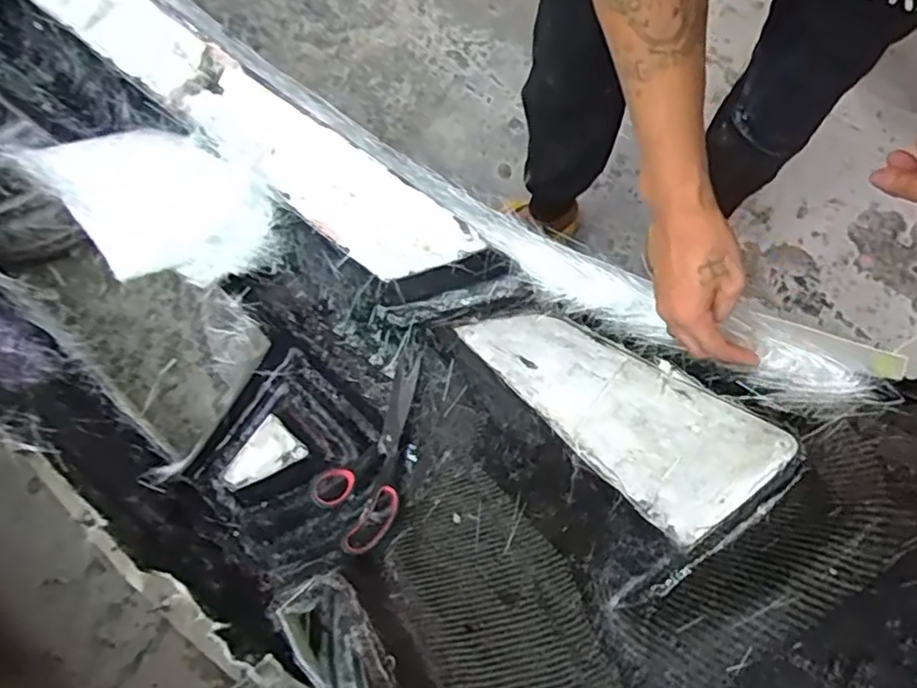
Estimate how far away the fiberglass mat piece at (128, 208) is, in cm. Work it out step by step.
Endpoints: (24, 170), (267, 187)
Real size ≈ 29.5 cm
Apparent size = √((267 - 24)² + (187 - 170)²) = 244 px
Focal length ≈ 640 px
Depth = focal length · real size / apparent size = 640 · 29.5 / 244 = 77.4 cm
